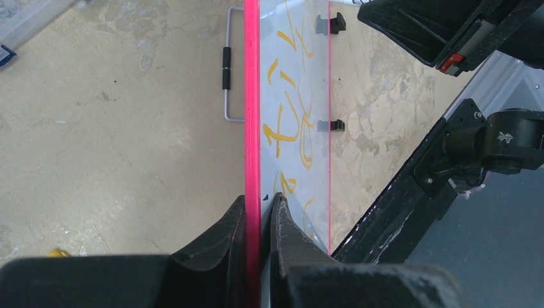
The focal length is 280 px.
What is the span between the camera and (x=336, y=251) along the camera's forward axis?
0.424 meters

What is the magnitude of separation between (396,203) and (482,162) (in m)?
0.140

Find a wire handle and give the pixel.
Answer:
(227,64)

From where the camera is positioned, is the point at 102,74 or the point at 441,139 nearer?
the point at 102,74

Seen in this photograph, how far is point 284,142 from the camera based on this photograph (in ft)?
0.522

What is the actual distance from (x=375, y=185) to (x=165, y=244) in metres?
0.325

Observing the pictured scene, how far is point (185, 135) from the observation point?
0.347 metres

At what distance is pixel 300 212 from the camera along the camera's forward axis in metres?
0.202

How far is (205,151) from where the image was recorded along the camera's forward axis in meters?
0.355

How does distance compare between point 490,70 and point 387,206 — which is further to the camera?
point 490,70

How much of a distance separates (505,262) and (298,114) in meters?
0.618

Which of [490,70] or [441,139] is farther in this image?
[490,70]

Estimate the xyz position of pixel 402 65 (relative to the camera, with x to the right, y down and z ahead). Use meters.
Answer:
(0.216, -0.156, 0.468)

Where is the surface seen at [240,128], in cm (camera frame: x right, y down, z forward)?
(-4.8, -3.8, 37.1)

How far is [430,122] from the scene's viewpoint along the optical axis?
492 millimetres

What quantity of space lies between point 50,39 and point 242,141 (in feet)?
0.791

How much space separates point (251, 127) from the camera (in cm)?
11.5

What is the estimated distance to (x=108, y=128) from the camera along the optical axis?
1.042 feet
